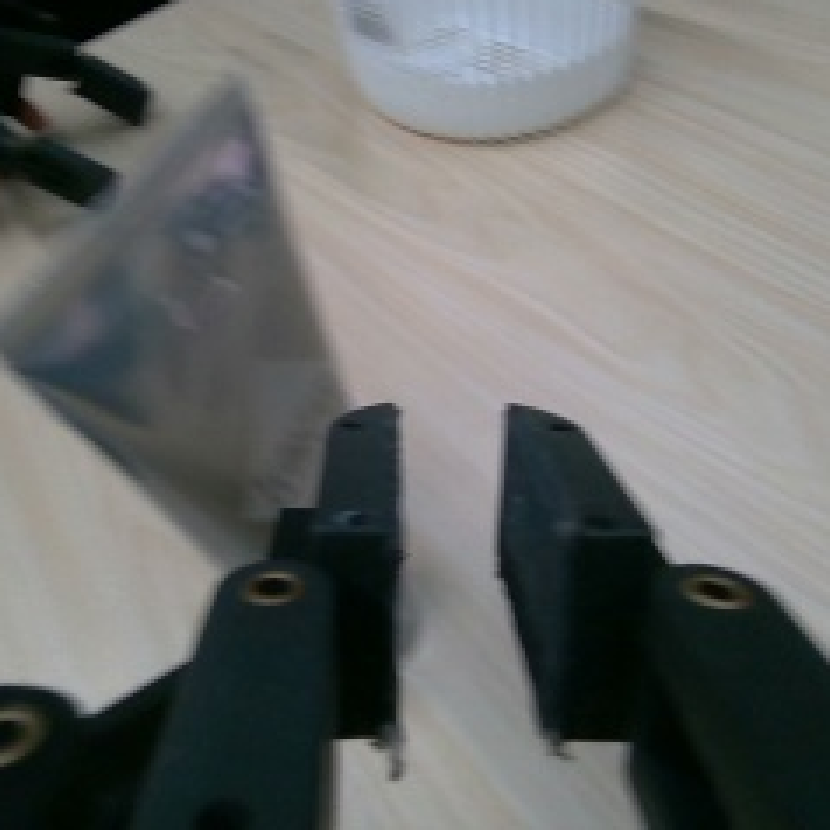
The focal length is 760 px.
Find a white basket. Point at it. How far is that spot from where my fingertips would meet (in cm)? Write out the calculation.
Where the fingertips would meet: pixel (433, 453), depth ≈ 11.2 cm
White basket: pixel (492, 78), depth ≈ 33.1 cm
Ahead = object depth - fingertip depth = 33.1 - 11.2 = 21.9 cm
Right of the fingertips ≈ 4.3 cm
Down from the fingertips ≈ -15.1 cm
Total distance = √(ahead² + right² + down²) = √(21.9² + 4.3² + (-15.1)²) = 26.9 cm
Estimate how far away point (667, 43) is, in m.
0.381
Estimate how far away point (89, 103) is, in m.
0.469
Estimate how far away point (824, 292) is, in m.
0.259
